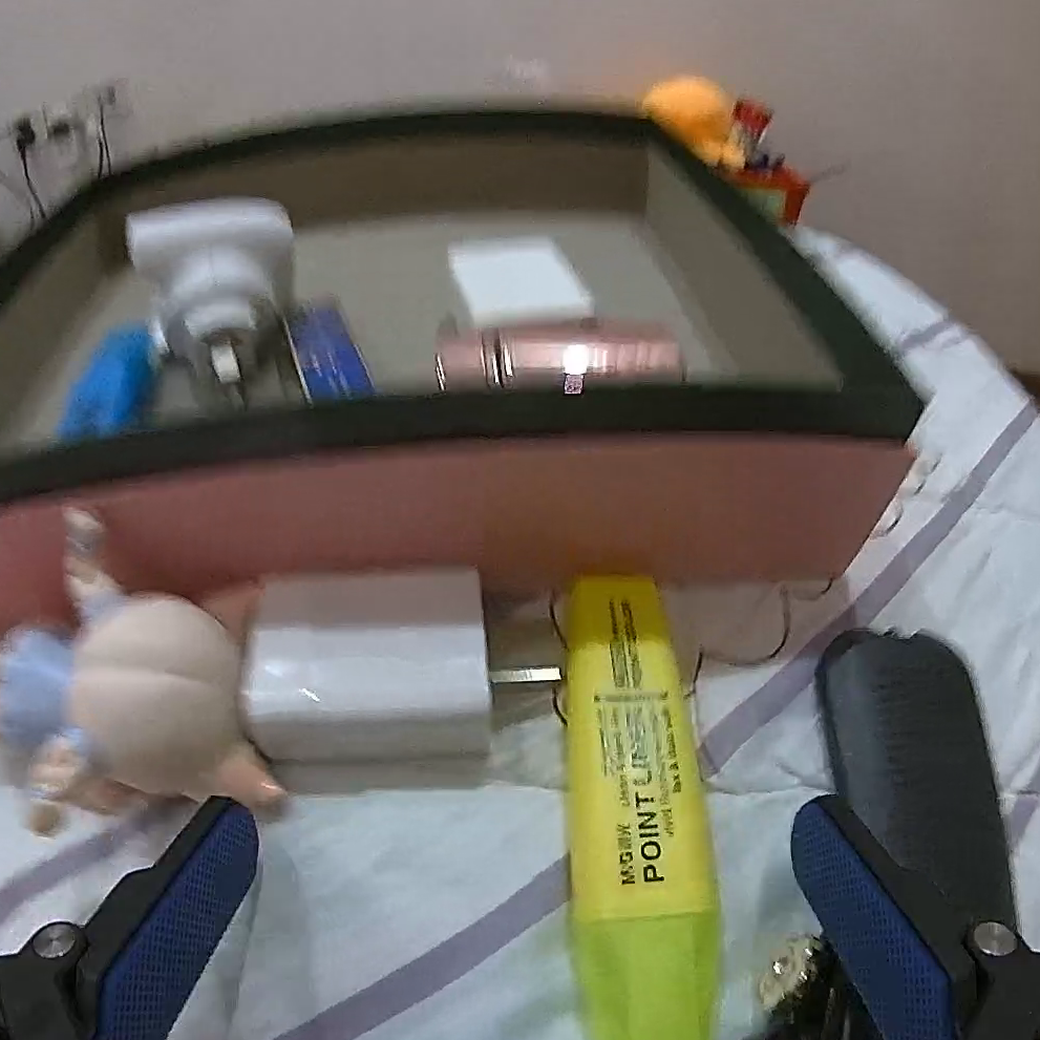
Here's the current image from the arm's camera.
what is distance of the white charger seen at (356,665) to the camera
12.1 cm
For my lab report, what is the width of the white charger seen at (356,665)?
4.8 cm
Give me the depth of the yellow highlighter.
10.7 cm
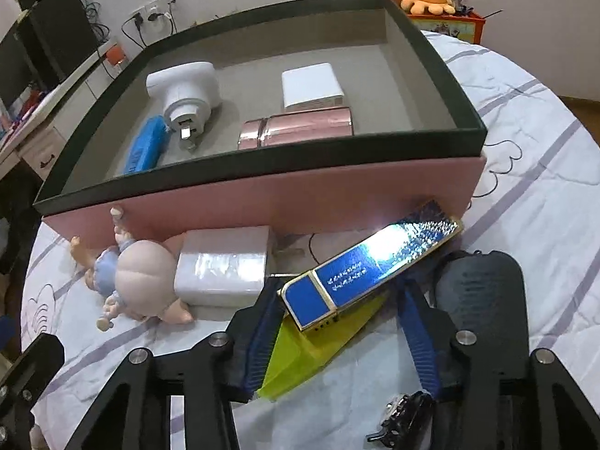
what is distance of the blue case seen at (328,289) to the camera
10.4 cm
For my lab report, what is the width of the blue case seen at (328,289)?
1.8 cm
